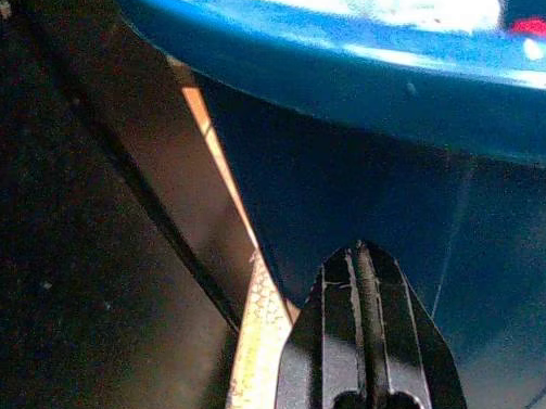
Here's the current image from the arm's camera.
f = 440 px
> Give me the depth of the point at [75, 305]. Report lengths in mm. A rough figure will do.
Around 248 millimeters.
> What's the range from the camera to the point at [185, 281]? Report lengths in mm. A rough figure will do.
Around 372 millimeters.
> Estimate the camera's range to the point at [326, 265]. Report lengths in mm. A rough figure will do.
Around 92 millimeters.
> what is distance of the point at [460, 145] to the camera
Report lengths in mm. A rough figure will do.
Around 77 millimeters.
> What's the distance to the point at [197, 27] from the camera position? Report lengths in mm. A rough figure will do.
Around 91 millimeters.
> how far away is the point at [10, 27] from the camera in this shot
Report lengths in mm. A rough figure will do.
Around 219 millimeters.
